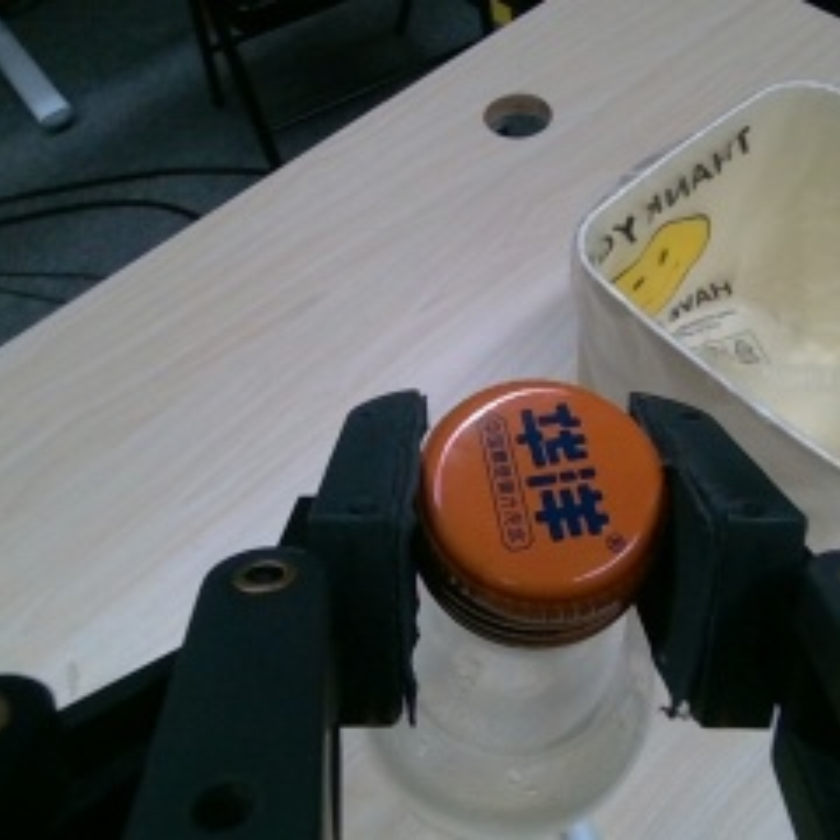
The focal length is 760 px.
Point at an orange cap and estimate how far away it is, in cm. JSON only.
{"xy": [540, 470], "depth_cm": 8.8}
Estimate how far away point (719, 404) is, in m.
0.269
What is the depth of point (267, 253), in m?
0.505
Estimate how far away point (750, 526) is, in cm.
7.4
